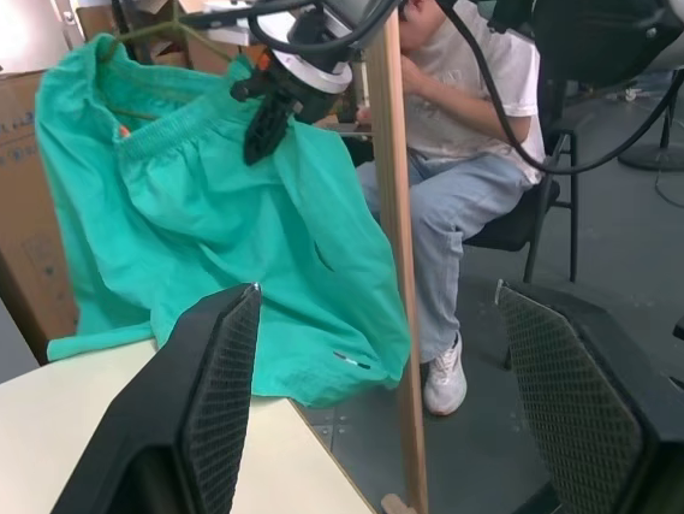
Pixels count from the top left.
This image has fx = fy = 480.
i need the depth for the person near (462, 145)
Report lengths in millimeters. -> 1249 millimeters
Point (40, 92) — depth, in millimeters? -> 382 millimeters
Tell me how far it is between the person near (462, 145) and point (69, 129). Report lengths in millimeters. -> 1033 millimeters
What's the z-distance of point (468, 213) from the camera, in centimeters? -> 117.3 centimeters
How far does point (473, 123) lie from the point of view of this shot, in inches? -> 45.8 inches
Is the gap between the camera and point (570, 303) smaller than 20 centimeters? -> yep
